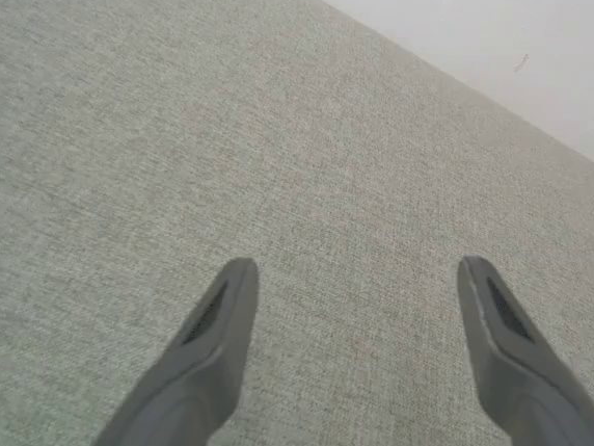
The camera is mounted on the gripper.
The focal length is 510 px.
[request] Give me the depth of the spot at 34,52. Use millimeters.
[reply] Its depth is about 203 millimeters.
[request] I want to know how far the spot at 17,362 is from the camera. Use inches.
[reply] 5.4 inches or so.
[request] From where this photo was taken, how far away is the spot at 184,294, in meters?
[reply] About 0.162 meters from the camera.
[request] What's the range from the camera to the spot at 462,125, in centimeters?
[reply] 30.7 centimeters from the camera.
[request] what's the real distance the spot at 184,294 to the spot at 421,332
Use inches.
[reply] roughly 3.3 inches
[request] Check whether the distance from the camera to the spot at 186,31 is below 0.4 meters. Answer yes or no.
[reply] yes
